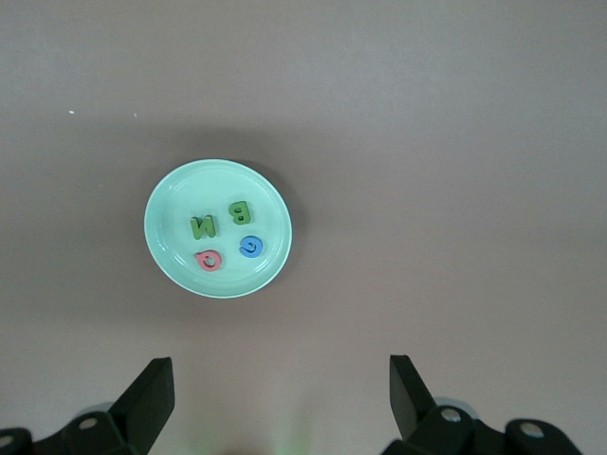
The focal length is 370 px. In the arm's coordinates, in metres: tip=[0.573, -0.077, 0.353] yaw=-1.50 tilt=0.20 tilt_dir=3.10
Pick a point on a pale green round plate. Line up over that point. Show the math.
Pale green round plate: at (207, 210)
Where the gripper would land: (300, 193)
Offset right in the image ≈ -0.129 m
Offset up in the image ≈ -0.022 m
Image right, in the arm's axes = (cos(yaw), sin(yaw)) = (cos(-1.50), sin(-1.50)) = (0.071, -0.997)
Image up, in the arm's axes = (-sin(yaw), cos(yaw)) = (0.997, 0.071)
Move = offset right × image right + offset up × image up = -0.129 × (0.071, -0.997) + (-0.022) × (0.997, 0.071) = (-0.031, 0.127) m
Goal = tip + move = (0.573, -0.077) + (-0.031, 0.127) = (0.542, 0.050) m
Distance to move = √((-0.031)² + 0.127²) = 0.131 m
Already lined up (within 0.02 m)? 0.131 ≥ 0.02, so no
